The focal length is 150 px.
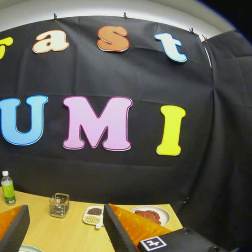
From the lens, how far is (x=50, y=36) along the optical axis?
2.519 ft

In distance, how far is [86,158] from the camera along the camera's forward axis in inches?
30.39

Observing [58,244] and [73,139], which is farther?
[73,139]

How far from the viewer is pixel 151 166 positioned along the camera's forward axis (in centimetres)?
83.0

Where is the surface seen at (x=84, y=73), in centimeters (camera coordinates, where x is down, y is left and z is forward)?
(-34.2, 20.5, 78.5)

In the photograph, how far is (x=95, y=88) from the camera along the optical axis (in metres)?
0.79

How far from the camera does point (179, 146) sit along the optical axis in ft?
2.83

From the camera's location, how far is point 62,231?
1.410 ft

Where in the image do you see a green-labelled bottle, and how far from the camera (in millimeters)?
[8,189], 508 millimeters

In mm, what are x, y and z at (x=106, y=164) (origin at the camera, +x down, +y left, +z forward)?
(233, 100, 787)

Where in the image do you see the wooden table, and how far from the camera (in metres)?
(70,240), 0.382 metres

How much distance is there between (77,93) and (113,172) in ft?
1.72

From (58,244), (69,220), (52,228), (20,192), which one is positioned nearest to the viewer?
(58,244)

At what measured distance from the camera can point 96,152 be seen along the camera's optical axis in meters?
0.78

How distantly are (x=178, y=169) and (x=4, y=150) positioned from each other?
42.46 inches

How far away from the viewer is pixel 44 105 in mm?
743

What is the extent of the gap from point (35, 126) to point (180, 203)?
42.72 inches

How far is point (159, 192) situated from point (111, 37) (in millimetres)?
1107

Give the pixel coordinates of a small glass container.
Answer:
(59, 205)
